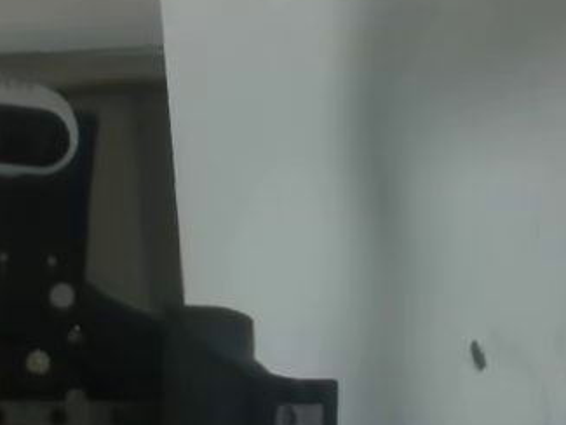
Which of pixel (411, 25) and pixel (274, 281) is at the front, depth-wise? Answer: Pixel (411, 25)
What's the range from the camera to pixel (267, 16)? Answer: 57.8 cm
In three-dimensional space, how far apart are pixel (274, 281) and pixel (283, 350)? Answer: 4.0 cm
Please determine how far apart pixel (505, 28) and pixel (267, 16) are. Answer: 22.4 cm
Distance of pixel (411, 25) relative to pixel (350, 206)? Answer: 9.9 cm
